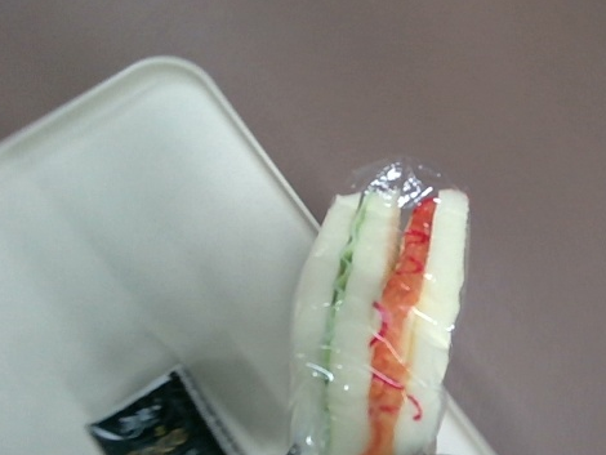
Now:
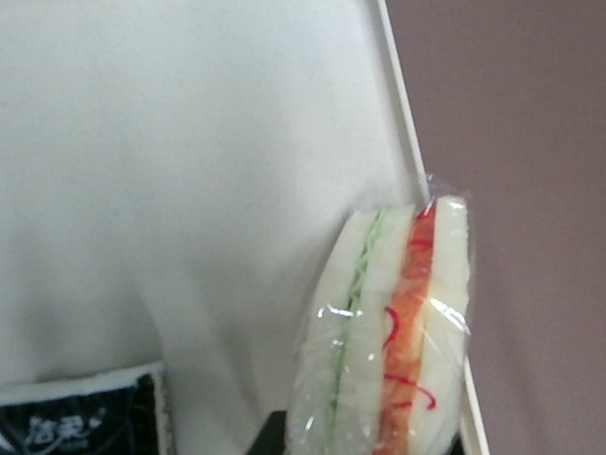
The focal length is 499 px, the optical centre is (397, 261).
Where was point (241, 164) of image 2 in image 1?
[172, 227]
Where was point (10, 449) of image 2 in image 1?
[118, 438]
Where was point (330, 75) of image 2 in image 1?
[201, 145]
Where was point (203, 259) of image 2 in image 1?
[176, 294]
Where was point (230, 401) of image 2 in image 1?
[231, 369]
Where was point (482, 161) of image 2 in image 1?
[323, 154]
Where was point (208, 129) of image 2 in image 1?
[142, 215]
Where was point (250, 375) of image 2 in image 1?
[237, 349]
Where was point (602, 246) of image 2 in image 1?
[427, 173]
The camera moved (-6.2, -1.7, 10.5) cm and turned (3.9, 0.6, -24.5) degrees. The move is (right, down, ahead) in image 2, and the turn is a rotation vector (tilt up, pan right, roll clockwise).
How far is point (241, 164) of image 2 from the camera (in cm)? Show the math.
Match in image 1: (172, 227)
Lens distortion: small
With the camera's turn undone = (172, 227) rotated by (-3.9, -0.6, 24.5) degrees = (195, 169)
Parallax in x = 195 − 241 = -46 px
Pixels from centre = 195 − 397 = -202 px
Depth = (focal length × move right − pixels from centre × move ahead) / parallax = (499 × (-6.2) − (-202) × 10.5) / (-46) = (-3093.8 − (-2121)) / (-46) = -972.8 / (-46) = 21.1 cm
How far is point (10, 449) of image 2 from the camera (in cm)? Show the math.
Match in image 1: (118, 438)
Lens distortion: small
With the camera's turn undone = (118, 438) rotated by (-3.9, -0.6, 24.5) degrees = (49, 340)
Parallax in y = 340 − 449 = -109 px
Pixels from centre = 340 − 261 = 79 px
Depth = (focal length × move down − pixels from centre × move ahead) / parallax = (499 × (-1.7) − 79 × 10.5) / (-109) = (-848.3 − 829.5) / (-109) = -1677.8 / (-109) = 15.4 cm
